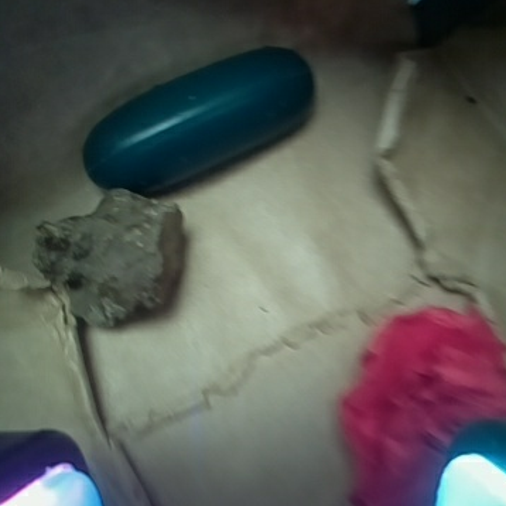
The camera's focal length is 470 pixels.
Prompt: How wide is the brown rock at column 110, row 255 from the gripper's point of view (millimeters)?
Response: 35 millimeters

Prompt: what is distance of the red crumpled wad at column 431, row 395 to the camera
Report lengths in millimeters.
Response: 98 millimeters

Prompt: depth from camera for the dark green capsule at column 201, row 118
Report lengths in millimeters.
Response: 129 millimeters

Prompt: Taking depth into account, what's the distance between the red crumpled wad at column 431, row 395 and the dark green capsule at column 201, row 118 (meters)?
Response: 0.09 meters

